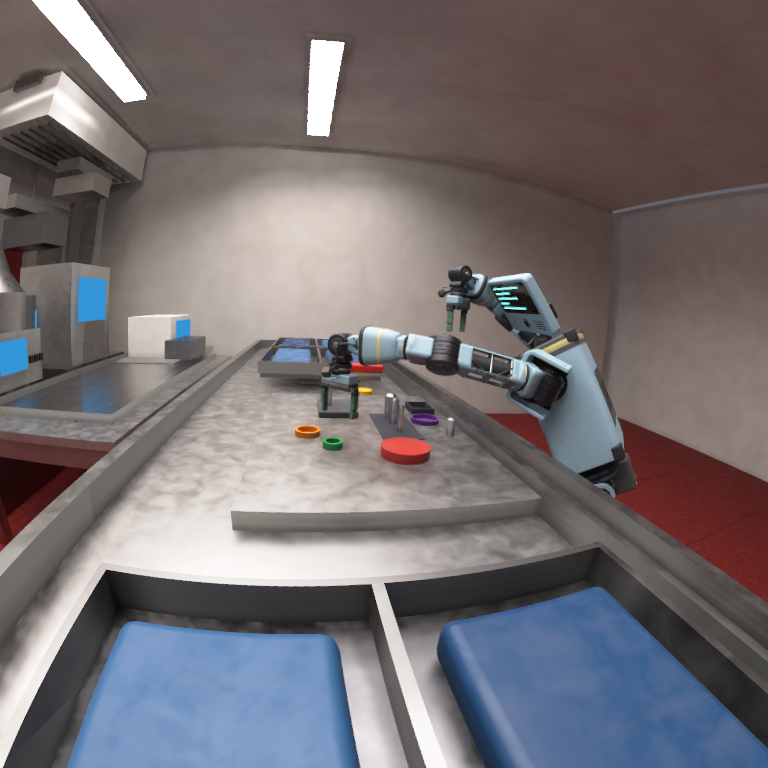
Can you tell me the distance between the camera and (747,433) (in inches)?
114.80

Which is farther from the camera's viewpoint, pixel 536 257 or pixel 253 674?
pixel 536 257

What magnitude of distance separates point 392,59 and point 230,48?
1198 millimetres

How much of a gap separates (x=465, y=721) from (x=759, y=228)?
204.14 inches

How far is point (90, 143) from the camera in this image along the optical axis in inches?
87.43

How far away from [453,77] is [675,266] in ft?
12.69

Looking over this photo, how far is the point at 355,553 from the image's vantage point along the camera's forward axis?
642mm

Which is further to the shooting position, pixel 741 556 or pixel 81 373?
pixel 81 373

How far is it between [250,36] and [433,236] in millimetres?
3082

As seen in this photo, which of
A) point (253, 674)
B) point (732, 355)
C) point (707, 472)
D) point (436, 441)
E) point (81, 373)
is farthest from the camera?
point (732, 355)

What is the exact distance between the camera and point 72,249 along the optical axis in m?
3.48

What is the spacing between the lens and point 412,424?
51.39 inches

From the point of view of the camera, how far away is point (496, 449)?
1.02m

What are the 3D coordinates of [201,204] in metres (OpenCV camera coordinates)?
(-2.110, -2.075, 3.762)

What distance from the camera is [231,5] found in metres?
1.39

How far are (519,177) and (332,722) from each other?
5357 mm

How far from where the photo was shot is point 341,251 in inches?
165.57

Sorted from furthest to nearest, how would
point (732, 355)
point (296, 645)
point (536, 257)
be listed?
point (536, 257), point (732, 355), point (296, 645)

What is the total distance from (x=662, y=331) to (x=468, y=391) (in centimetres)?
292.6

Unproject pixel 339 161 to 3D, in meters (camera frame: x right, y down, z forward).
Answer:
(-0.522, -2.611, 3.969)

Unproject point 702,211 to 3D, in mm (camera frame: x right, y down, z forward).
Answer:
(4076, -2207, 3362)

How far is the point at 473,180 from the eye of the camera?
4309 mm

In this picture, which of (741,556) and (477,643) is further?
(741,556)
